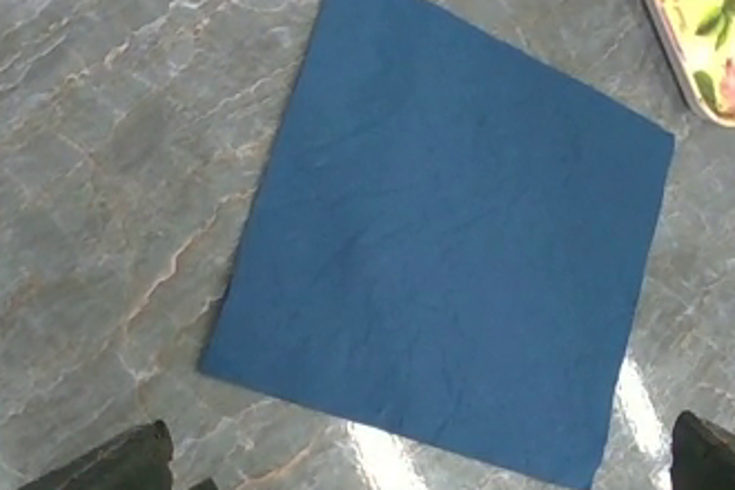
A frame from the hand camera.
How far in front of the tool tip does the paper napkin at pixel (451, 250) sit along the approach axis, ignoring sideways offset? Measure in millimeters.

211 mm.

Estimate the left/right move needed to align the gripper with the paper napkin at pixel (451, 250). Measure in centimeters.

Around 1.3 cm right.

